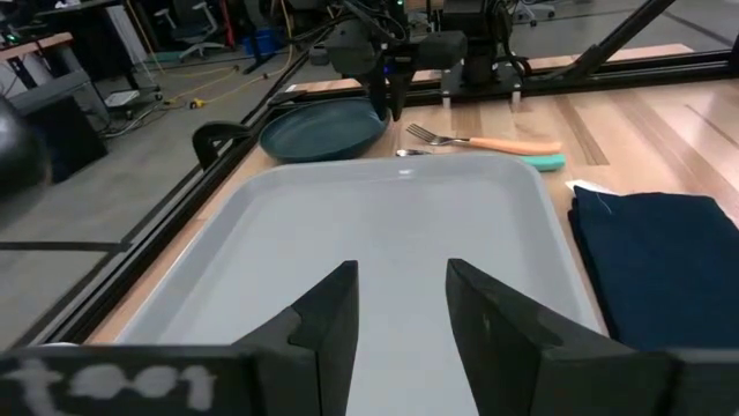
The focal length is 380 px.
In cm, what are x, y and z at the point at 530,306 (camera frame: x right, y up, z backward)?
(3.2, -1.9, -7.4)

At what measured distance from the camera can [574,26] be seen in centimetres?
326.5

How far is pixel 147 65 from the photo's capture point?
4199mm

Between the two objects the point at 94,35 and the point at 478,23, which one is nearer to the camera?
the point at 478,23

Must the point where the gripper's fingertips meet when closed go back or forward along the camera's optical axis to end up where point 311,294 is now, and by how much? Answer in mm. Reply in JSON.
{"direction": "back", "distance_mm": 28}

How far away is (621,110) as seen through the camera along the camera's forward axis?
0.51m

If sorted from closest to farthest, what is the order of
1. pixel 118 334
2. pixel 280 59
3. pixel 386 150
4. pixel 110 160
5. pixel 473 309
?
pixel 473 309
pixel 118 334
pixel 386 150
pixel 110 160
pixel 280 59

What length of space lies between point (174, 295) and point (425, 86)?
51.8cm

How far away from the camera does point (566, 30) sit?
10.537 feet

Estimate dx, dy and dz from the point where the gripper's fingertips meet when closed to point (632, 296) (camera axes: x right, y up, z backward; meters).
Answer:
(0.180, -0.043, -0.161)

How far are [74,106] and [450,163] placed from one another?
323.0cm

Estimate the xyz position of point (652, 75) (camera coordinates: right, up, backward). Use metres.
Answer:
(0.421, 0.204, -0.554)

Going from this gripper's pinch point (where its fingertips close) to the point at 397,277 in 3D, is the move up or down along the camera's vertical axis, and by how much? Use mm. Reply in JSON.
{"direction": "down", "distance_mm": 39}

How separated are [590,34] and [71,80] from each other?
13.465 feet

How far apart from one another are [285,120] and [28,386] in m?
0.61

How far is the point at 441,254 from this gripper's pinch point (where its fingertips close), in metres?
0.24

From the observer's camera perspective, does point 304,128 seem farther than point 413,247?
Yes

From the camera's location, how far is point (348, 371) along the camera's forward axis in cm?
8.6

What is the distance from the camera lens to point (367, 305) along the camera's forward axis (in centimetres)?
31.1

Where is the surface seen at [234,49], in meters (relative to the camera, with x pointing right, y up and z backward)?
(-1.751, 2.078, -4.751)

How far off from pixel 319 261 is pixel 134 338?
161 millimetres

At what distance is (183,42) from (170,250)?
5335 mm

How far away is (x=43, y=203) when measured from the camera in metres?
2.39

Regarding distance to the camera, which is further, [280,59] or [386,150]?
[280,59]

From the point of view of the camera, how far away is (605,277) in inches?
11.28

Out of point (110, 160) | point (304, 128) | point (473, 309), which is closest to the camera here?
point (473, 309)

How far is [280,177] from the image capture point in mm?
479
